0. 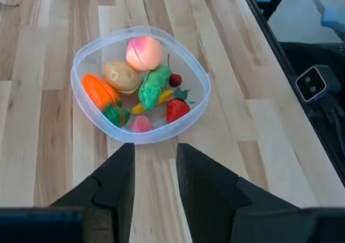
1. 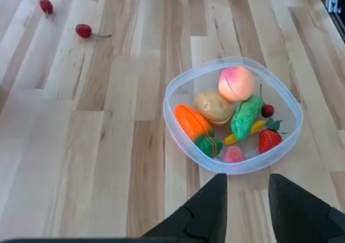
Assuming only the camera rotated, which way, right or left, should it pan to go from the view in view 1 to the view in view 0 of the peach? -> right
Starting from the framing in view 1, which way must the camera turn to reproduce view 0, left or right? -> right
